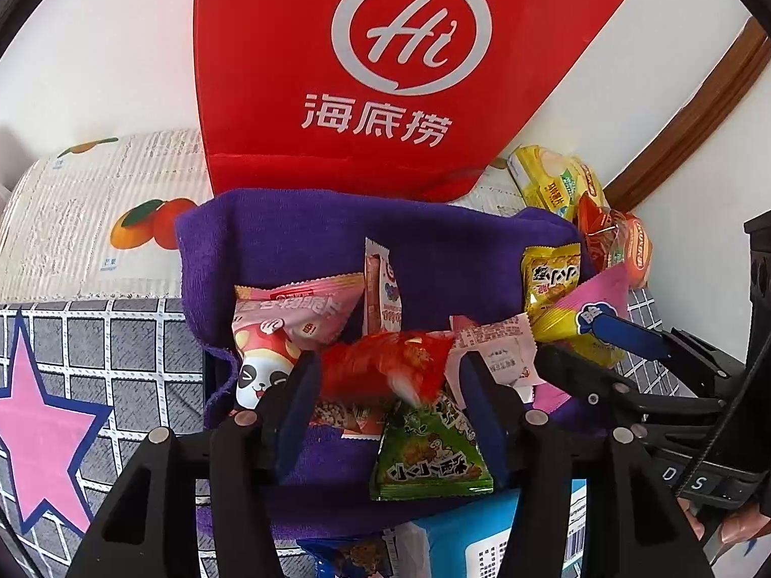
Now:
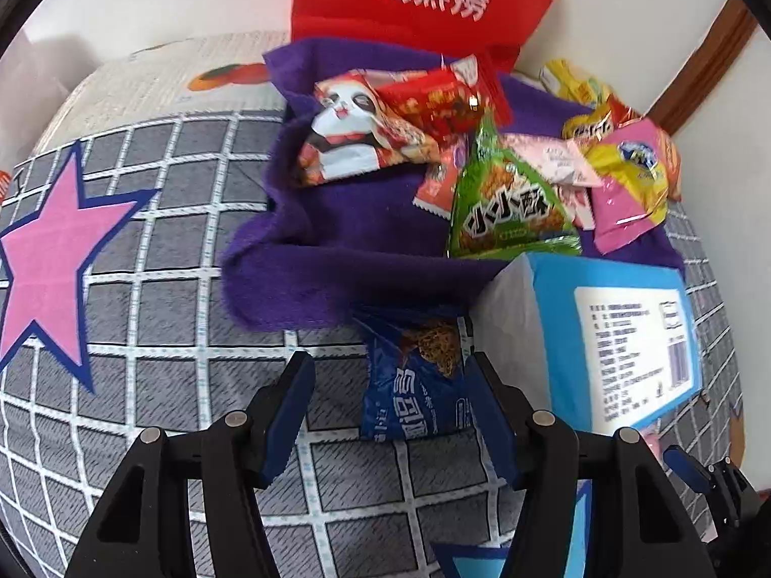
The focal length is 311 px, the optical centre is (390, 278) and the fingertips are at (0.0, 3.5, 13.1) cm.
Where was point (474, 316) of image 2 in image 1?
[397, 530]
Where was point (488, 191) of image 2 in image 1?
[410, 459]
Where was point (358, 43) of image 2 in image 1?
[283, 198]
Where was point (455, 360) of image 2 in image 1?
[381, 556]
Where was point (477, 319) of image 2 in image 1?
[398, 531]
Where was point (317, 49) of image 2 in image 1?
[235, 215]
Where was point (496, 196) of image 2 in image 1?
[417, 465]
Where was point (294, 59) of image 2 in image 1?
[206, 248]
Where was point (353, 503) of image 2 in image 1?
out of view
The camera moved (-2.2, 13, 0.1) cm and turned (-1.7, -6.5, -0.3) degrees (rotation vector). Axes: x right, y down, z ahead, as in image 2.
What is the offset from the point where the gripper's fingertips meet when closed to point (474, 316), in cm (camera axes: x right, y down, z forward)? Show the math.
Match in image 1: (397, 530)
Lens distortion: too large to triangulate
Depth by eye ≈ 15.0 cm
Right of the camera ≈ 4.2 cm
Down from the camera ≈ 1.9 cm
From the fingertips = (right, down, depth) - fingertips = (4.2, 1.9, 15.0) - (0.0, 3.5, 13.1) = (4.2, -1.6, 1.9) cm
Between the fingers? no
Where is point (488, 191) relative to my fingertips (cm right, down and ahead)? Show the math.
Match in image 1: (410, 459)
Lens distortion: too large to triangulate
Depth by eye ≈ 13.9 cm
Right of the camera ≈ 4.7 cm
Down from the camera ≈ -4.1 cm
From the fingertips = (right, down, depth) - fingertips = (4.7, -4.1, 13.9) - (0.0, 3.5, 13.1) = (4.7, -7.6, 0.8) cm
Between the fingers? no
